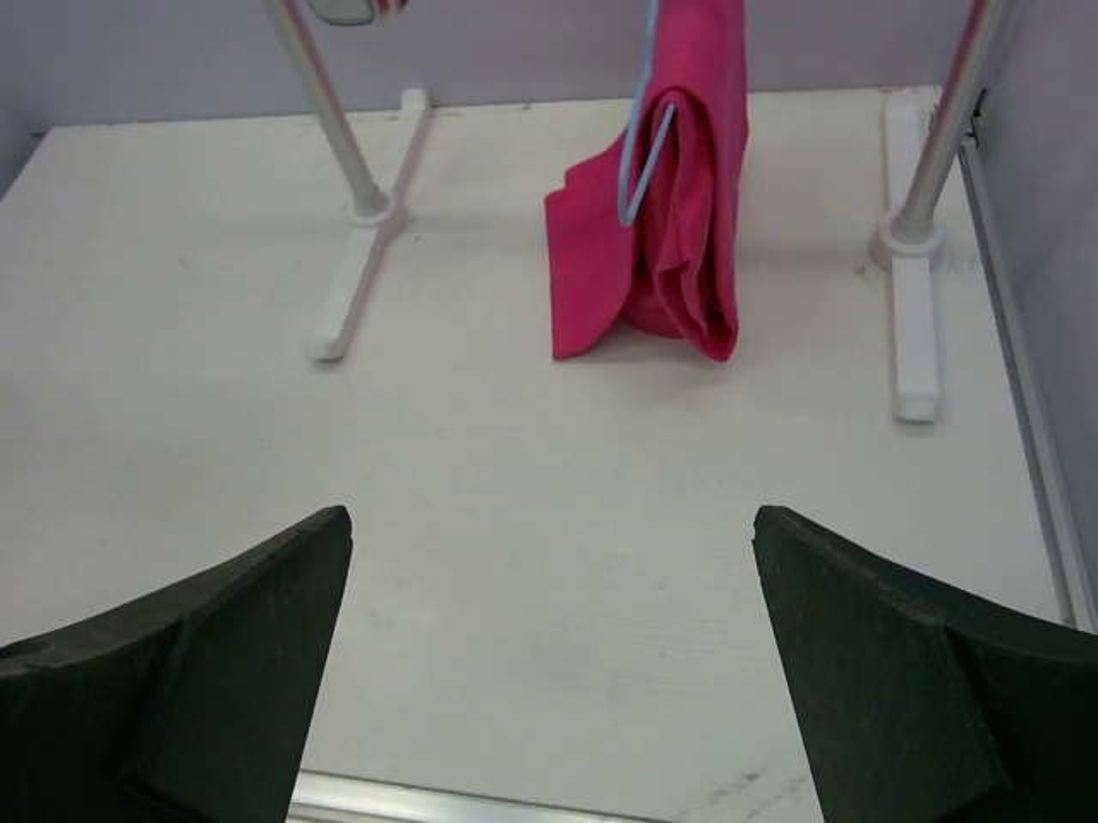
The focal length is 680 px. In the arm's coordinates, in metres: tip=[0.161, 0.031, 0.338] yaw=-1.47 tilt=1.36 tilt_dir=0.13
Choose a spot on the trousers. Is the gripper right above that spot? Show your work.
Trousers: pixel (687, 187)
Going straight down, the gripper lands at: (634, 707)
Gap right in the image ~ 0.061 m
Gap up in the image ~ 0.276 m
Image right, in the arm's axes = (cos(yaw), sin(yaw)) = (cos(-1.47), sin(-1.47)) = (0.101, -0.995)
Image up, in the arm's axes = (-sin(yaw), cos(yaw)) = (0.995, 0.101)
Move = gap right * image right + gap up * image up = 0.061 * (0.101, -0.995) + 0.276 * (0.995, 0.101) = (0.281, -0.033) m
New position = tip + move = (0.161, 0.031) + (0.281, -0.033) = (0.442, -0.002) m
Distance to move = sqrt(0.281**2 + (-0.033)**2) = 0.283 m
Lined up (within 0.02 m)? 0.283 >= 0.02, so no
